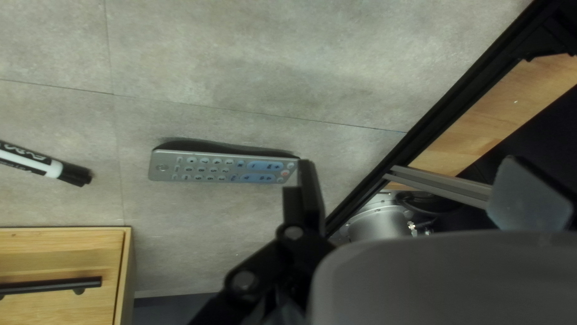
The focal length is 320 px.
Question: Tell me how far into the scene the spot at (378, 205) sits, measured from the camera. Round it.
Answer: That's 20 in.

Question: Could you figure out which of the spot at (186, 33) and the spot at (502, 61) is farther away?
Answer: The spot at (502, 61) sits farther back.

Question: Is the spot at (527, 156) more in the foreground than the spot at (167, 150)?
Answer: No.

